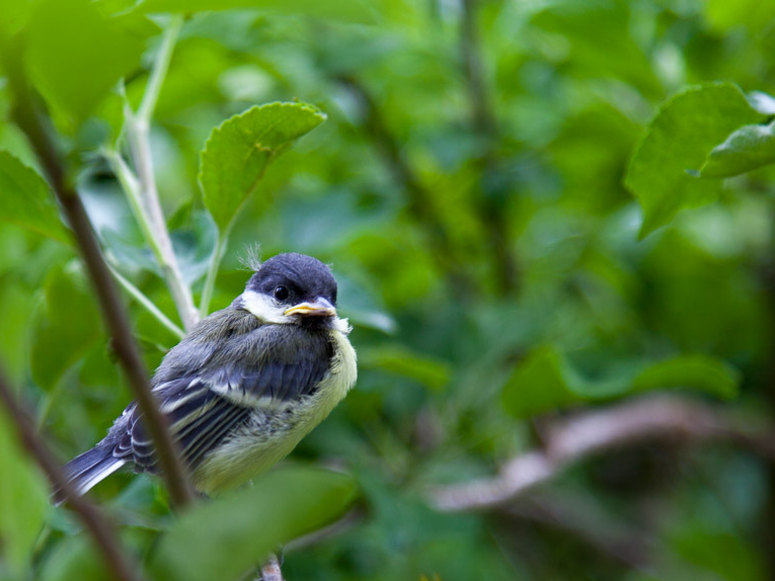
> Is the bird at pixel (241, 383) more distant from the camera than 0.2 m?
yep
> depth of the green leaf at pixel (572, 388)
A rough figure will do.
Close to 47 cm.
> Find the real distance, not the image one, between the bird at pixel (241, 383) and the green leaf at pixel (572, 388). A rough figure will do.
About 15 cm.
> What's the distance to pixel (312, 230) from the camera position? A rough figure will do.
49 cm, roughly.
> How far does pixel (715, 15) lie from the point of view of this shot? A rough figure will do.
It's 48 cm away.
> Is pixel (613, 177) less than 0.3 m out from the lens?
nope
